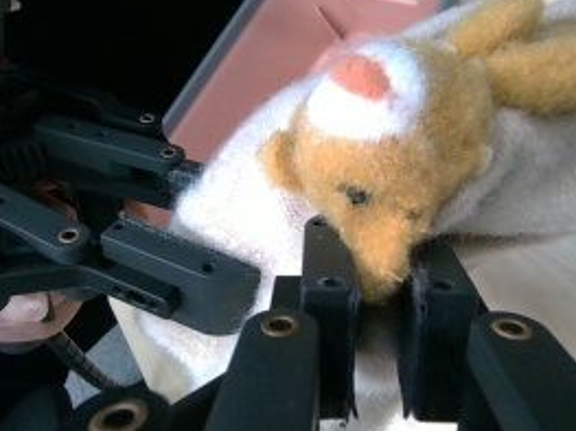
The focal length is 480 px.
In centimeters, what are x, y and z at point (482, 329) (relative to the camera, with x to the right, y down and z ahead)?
(2.8, 1.6, 6.6)

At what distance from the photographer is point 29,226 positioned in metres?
0.122

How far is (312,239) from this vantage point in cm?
9.1

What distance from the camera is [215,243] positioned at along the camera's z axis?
0.135m

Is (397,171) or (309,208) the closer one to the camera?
(397,171)

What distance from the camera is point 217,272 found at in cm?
11.9

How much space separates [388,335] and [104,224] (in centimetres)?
12.9

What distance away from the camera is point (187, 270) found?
0.389 feet

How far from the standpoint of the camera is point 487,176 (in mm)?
87

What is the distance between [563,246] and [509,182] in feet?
0.621

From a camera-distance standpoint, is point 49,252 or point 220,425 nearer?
point 220,425

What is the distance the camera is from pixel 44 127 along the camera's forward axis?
16.0 cm

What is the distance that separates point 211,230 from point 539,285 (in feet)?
0.644

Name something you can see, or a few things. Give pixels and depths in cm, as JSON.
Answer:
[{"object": "cream glove", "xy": [228, 215], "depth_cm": 13.2}, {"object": "tan glove", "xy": [382, 171], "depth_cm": 8.0}]

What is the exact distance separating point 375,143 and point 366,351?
42mm

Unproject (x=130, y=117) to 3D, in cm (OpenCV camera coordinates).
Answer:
(-5.5, -3.5, 17.1)

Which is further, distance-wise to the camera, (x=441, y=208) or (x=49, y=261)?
(x=49, y=261)

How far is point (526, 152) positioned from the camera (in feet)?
0.291
